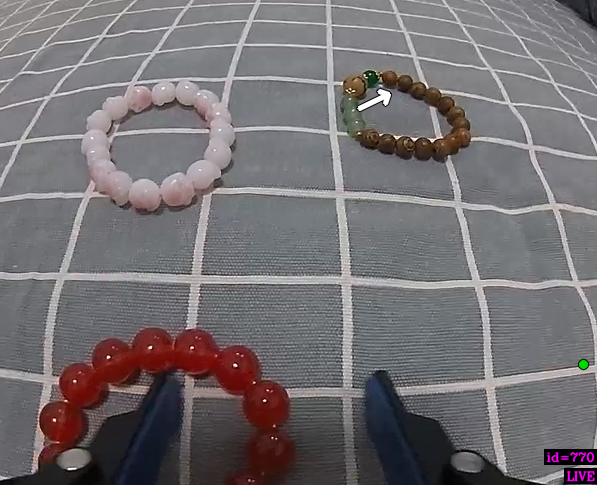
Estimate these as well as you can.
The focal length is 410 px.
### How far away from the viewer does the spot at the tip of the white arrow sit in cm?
19cm.

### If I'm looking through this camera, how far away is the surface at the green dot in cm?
12cm.

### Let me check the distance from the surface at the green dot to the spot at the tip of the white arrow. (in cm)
15cm.

